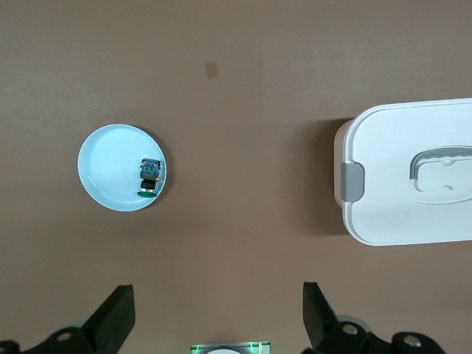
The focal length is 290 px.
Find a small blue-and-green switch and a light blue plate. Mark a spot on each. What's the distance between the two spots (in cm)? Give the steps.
Small blue-and-green switch: at (151, 176), depth ≈ 58.7 cm
Light blue plate: at (107, 163), depth ≈ 61.0 cm
Offset in the image plane ≈ 10.6 cm
Depth offset = 61.0 - 58.7 = 2.3 cm
Total distance = √(offset in the image plane² + depth offset²) = √(10.6² + 2.3²) = 10.8 cm
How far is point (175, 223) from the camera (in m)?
0.642
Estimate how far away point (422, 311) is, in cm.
68.8
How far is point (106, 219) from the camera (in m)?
0.640
